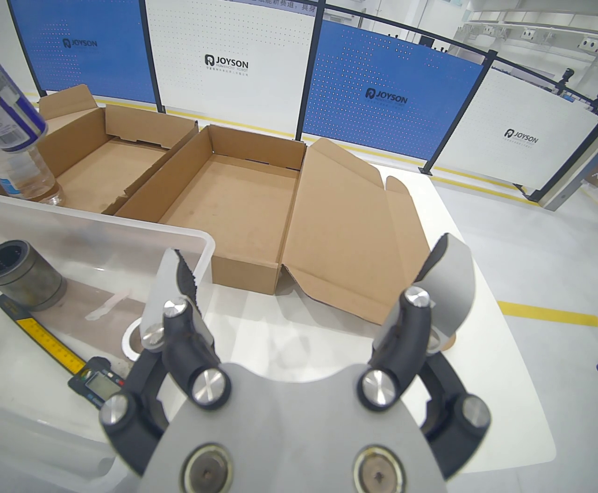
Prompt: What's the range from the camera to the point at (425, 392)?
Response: around 0.250m

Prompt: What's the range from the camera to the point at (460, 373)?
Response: around 0.270m

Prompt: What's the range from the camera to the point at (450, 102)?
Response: around 1.953m

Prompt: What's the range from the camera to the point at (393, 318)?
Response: around 0.083m

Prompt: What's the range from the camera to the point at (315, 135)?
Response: around 2.350m

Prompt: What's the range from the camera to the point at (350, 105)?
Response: around 2.104m

